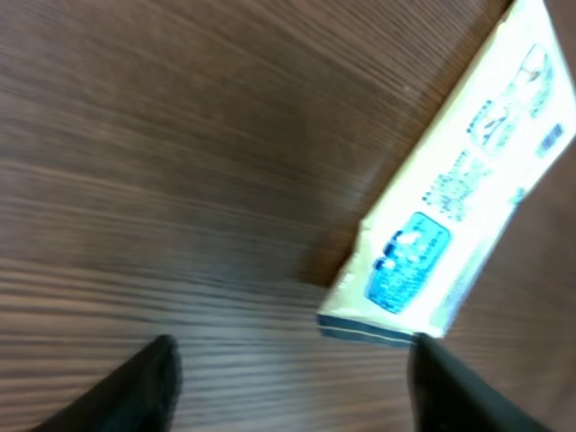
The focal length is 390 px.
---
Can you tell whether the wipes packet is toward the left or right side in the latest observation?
right
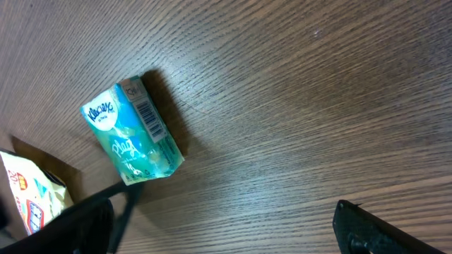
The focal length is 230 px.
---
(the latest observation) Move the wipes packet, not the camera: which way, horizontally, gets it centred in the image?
right
